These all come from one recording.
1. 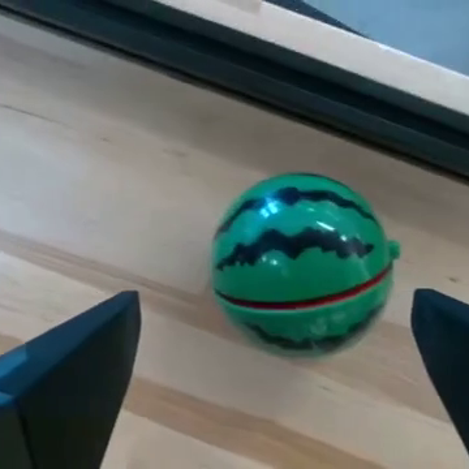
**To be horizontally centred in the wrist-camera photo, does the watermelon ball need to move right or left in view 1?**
left

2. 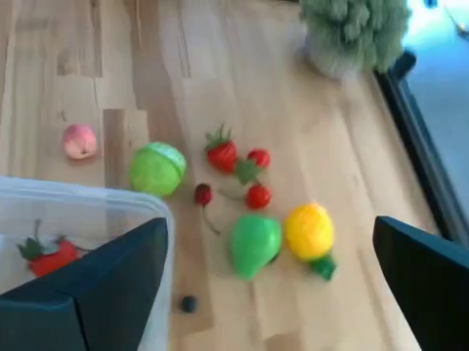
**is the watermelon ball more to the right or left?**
left

